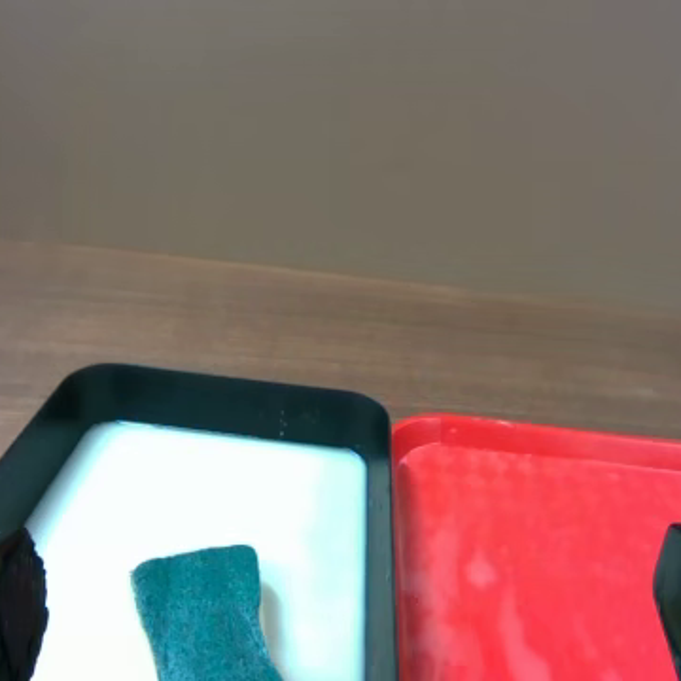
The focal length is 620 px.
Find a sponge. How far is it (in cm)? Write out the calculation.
Position in the image: (195, 587)
Edges: (146, 632), (258, 611)
Span in pixels = sqrt((258 - 146)**2 + (632 - 611)**2) = 114 px
Actual span ~ 4.2 cm
Depth = focal length * actual span / span in pixels = 620 * 4.2 / 114 = 22.8 cm
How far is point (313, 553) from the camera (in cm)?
30.3
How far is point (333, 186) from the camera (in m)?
0.580
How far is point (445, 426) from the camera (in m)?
0.391
